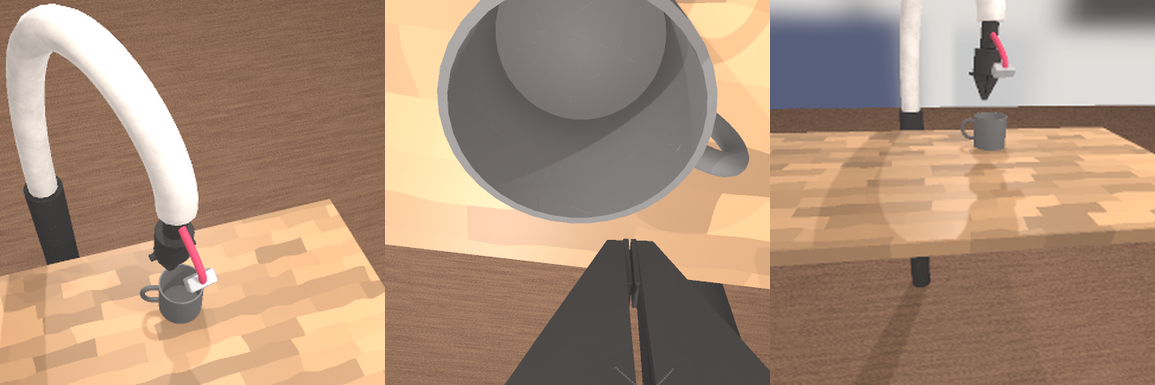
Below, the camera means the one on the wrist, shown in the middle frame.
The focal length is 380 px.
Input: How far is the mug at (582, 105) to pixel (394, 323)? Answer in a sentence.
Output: My estimate is 1936 millimetres.
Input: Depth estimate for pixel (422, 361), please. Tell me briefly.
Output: 2035 millimetres from the camera.
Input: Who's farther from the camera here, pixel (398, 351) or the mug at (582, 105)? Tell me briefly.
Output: pixel (398, 351)
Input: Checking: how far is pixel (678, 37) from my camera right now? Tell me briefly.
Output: Approximately 145 millimetres.
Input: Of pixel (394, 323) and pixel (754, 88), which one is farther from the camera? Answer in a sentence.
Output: That would be pixel (394, 323).
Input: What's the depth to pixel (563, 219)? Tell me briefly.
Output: 148 millimetres from the camera.
